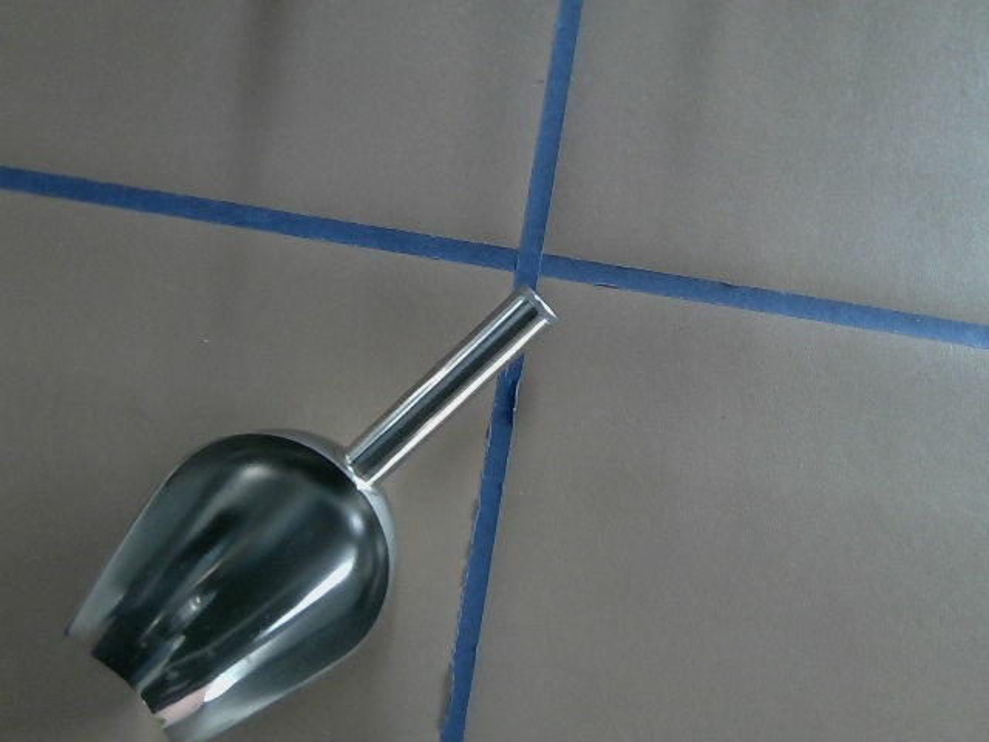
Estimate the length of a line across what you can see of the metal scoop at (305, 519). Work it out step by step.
Actual span ≈ 22.7 cm
Endpoints: (133, 686), (536, 296)
Apparent span = √((536 - 133)² + (686 - 296)²) = 561 px
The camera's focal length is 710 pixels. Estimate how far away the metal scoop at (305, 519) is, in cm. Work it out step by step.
Depth = focal length × actual span / apparent span = 710 × 22.7 / 561 = 28.7 cm
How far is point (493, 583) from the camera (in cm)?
31.4
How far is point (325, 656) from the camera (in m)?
0.28
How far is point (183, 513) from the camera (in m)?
0.28
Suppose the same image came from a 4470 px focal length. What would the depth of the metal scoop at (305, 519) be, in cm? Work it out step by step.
Depth = focal length × actual span / apparent span = 4470 × 22.7 / 561 = 180.9 cm
